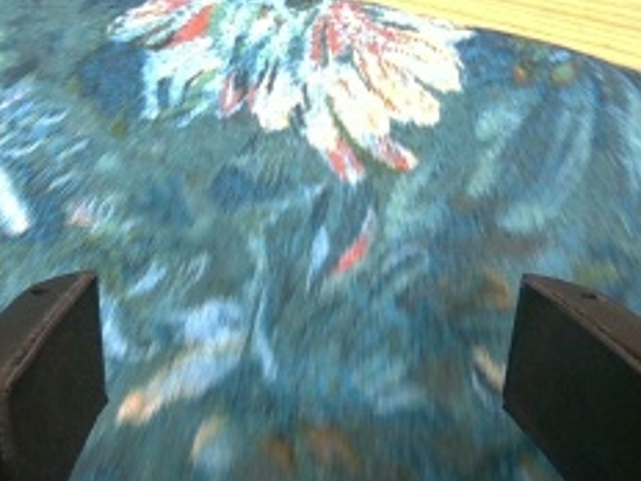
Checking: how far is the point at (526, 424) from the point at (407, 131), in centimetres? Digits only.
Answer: 8.7
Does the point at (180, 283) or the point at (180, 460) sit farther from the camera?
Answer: point at (180, 283)
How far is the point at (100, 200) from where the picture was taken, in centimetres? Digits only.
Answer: 15.1
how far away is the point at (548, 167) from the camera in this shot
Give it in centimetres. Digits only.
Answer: 15.0
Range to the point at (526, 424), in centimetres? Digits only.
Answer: 9.7
